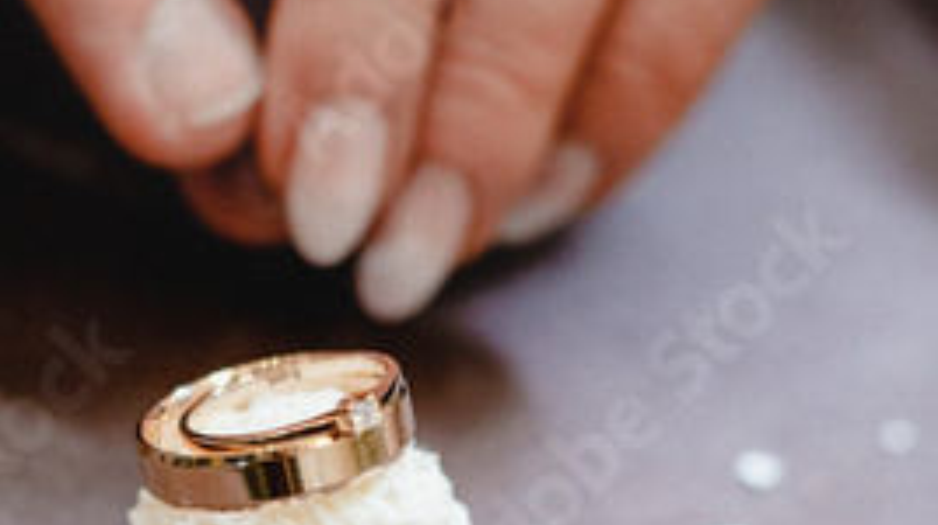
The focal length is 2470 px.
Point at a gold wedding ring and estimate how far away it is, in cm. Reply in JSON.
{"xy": [274, 428], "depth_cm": 18.8}
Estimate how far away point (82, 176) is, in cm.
26.7
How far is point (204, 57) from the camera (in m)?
0.231
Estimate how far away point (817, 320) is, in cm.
26.4
